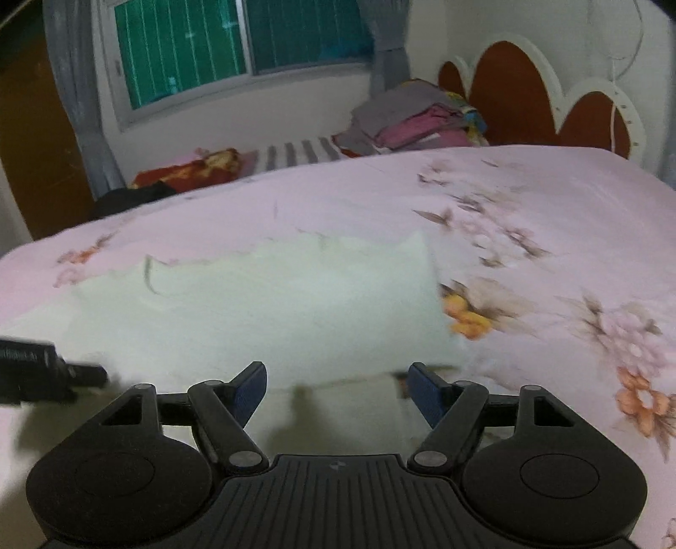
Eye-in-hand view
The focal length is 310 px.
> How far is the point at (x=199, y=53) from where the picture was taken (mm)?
1341
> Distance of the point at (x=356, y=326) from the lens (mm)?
232
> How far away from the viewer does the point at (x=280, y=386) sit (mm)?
198
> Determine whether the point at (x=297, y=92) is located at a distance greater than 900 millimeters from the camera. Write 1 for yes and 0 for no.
1
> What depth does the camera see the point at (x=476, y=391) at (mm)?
87
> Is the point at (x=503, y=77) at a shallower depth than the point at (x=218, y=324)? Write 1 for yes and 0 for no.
0
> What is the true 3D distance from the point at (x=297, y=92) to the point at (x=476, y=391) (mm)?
1946
